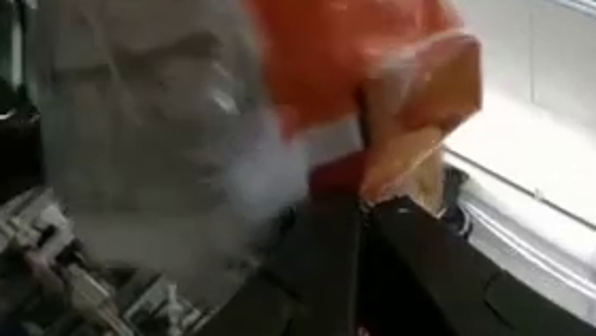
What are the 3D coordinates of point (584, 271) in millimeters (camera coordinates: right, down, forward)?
(1646, 585, 4078)

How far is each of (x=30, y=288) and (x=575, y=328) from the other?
390.6cm

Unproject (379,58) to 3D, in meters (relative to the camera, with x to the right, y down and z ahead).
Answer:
(0.012, -0.017, 0.103)

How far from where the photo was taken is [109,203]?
0.110 meters

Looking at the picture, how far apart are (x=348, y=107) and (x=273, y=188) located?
0.017 metres

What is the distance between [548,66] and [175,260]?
10.478 feet

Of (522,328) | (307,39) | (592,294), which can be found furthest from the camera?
(592,294)

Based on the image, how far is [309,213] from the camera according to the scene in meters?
0.093

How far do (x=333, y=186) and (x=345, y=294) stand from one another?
3.6cm

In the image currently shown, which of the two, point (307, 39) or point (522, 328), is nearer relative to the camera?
point (522, 328)

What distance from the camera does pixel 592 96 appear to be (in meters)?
3.005

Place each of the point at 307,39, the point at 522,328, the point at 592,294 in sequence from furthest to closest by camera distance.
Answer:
1. the point at 592,294
2. the point at 307,39
3. the point at 522,328

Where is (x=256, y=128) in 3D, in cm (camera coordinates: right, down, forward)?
(-0.6, -0.6, 10.3)

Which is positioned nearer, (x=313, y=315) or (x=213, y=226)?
(x=313, y=315)

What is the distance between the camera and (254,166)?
104 mm

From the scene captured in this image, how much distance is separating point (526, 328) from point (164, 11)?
6.8 centimetres

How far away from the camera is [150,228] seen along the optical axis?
109 millimetres

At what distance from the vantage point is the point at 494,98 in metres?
3.494

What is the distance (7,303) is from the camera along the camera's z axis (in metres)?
3.591

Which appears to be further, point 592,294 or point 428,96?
point 592,294

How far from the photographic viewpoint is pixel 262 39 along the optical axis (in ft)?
0.334

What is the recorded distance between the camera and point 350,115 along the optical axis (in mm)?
103
